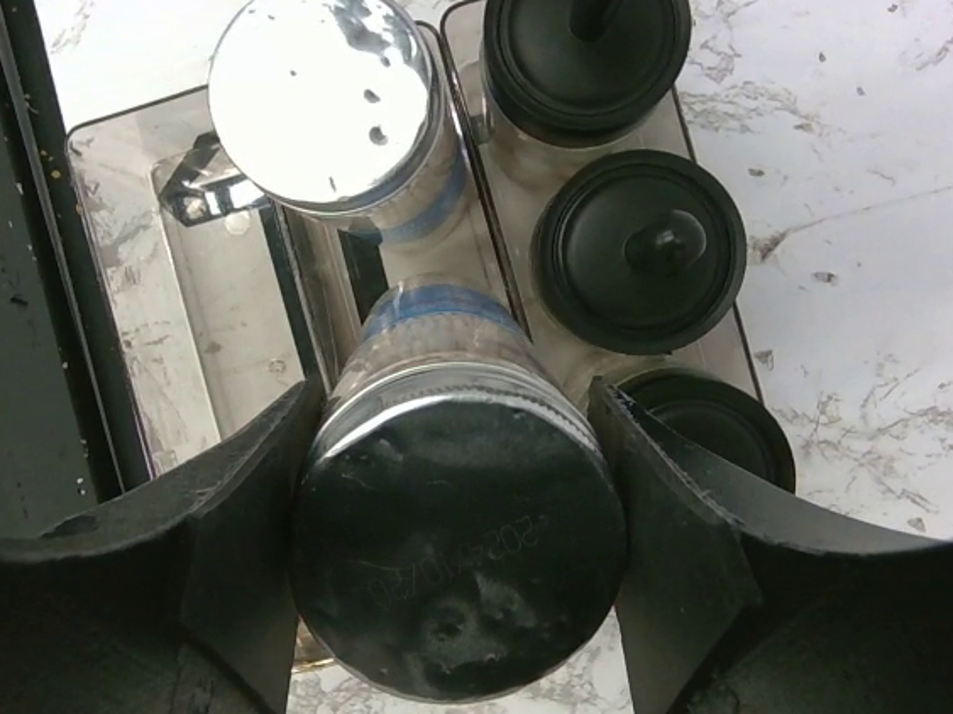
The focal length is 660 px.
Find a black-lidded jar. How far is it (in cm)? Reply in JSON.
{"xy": [589, 21], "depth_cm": 17.9}
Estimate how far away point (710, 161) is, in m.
0.303
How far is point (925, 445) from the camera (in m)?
0.299
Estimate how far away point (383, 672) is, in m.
0.110
